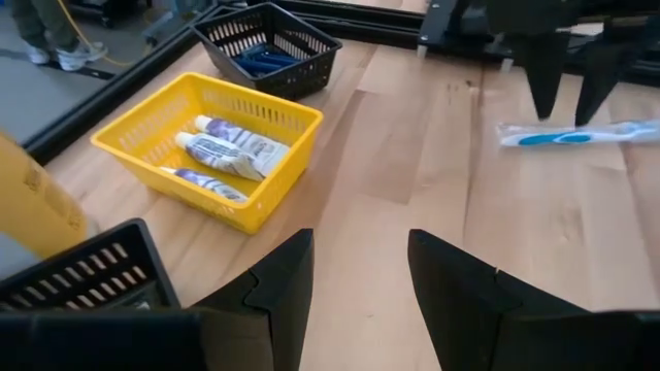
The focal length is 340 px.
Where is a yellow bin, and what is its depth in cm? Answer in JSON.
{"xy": [136, 138], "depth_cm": 28.5}
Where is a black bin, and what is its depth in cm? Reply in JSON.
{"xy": [260, 25], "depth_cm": 43.8}
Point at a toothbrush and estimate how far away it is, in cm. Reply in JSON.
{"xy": [629, 130], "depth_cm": 33.2}
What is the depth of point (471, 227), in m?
0.268
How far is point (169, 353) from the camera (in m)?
0.036
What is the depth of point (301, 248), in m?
0.089
